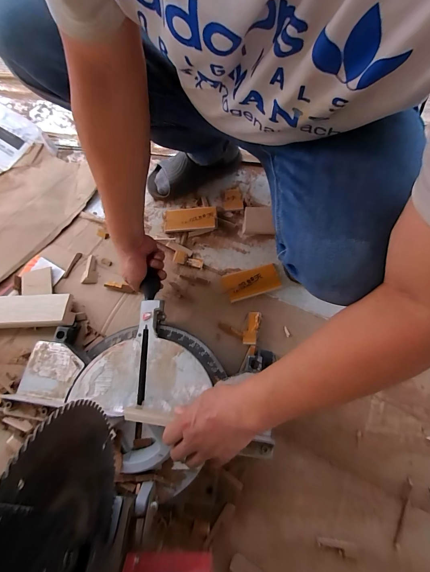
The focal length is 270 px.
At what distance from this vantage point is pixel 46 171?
78.6 cm

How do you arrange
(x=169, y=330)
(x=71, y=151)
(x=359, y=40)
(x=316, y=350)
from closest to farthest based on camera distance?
(x=359, y=40) < (x=316, y=350) < (x=169, y=330) < (x=71, y=151)

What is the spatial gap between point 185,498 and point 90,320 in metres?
0.40

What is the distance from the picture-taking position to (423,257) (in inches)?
8.45

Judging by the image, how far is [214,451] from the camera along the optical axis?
1.236 feet

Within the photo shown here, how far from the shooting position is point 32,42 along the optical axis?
383 millimetres

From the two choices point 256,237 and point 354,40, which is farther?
point 256,237

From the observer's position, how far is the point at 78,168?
2.603 ft

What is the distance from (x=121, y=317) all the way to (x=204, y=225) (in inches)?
11.66

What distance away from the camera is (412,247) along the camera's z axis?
0.22m

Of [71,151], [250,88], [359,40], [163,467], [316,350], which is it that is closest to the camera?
[359,40]

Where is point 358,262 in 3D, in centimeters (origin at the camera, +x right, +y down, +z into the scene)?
(13.2, -2.2, 24.5)

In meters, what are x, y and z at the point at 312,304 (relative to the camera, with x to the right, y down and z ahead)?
(0.231, 0.043, 0.640)

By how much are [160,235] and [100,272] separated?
17.1cm

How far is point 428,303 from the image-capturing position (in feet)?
0.70

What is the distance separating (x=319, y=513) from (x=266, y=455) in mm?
167

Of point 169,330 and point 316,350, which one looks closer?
point 316,350

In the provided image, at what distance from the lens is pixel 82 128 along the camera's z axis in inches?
15.21

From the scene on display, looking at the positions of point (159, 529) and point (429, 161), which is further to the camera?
point (159, 529)

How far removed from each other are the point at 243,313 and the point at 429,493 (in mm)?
463

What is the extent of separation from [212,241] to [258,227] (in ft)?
0.42

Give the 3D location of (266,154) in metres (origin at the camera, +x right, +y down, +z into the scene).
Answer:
(0.080, -0.203, 0.412)

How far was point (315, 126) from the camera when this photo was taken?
27.8cm
